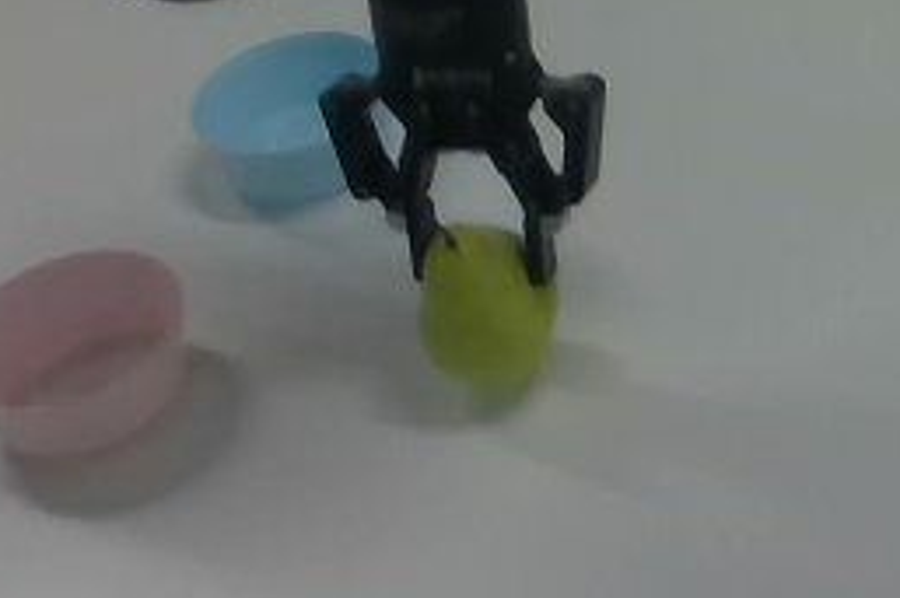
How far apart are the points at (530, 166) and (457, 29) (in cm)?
8.5
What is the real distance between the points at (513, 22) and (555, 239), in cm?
11.4
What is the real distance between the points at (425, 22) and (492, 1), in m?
0.032
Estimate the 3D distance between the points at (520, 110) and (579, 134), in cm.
3.1
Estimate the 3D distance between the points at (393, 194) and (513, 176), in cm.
6.6
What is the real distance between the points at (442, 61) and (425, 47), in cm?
1.0
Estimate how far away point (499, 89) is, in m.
1.002
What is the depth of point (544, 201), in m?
1.017
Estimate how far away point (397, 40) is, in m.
0.980
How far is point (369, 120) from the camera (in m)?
1.035
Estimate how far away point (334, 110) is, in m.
1.029
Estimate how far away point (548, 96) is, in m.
1.004
